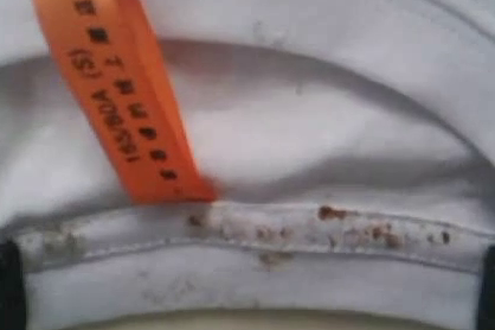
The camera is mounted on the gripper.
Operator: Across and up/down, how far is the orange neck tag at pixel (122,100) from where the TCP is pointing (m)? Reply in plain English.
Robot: Translate 0.022 metres left and 0.044 metres up.
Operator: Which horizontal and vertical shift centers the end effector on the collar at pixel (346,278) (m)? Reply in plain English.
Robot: The move is 0.018 metres right and 0.002 metres up.
